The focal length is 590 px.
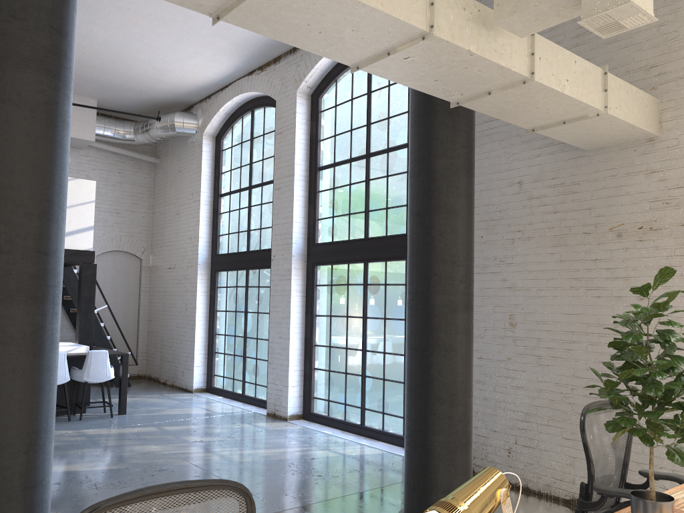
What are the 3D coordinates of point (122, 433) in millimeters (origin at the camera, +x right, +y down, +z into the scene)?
(-2696, 2067, 7277)

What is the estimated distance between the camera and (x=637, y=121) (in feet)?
14.4

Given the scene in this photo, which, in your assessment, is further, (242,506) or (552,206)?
(552,206)

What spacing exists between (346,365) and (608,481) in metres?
4.64

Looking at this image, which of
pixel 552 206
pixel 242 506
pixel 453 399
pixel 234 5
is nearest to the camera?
pixel 242 506

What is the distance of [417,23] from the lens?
2.91 m

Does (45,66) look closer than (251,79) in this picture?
Yes

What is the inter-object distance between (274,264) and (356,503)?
4518 millimetres

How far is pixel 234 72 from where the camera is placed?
975 cm

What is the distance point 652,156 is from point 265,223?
6.24m

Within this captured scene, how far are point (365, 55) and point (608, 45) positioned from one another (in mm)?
2834

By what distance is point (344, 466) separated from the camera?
6.03 m

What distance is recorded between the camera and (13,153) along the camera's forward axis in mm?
2610

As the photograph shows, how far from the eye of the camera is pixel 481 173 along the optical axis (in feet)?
19.5

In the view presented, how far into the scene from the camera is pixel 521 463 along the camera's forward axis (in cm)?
540

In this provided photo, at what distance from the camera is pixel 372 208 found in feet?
25.1

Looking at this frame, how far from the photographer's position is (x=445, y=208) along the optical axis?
4519 mm

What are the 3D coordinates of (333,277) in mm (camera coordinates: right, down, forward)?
(-116, 165, 8209)

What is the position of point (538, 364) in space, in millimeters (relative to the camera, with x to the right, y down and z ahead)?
(1766, 886, 5317)

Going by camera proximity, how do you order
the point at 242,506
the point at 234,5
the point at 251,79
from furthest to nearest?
the point at 251,79, the point at 234,5, the point at 242,506

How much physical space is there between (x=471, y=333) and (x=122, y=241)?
950cm

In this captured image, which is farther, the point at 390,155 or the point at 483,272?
the point at 390,155

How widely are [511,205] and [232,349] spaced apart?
6146 mm
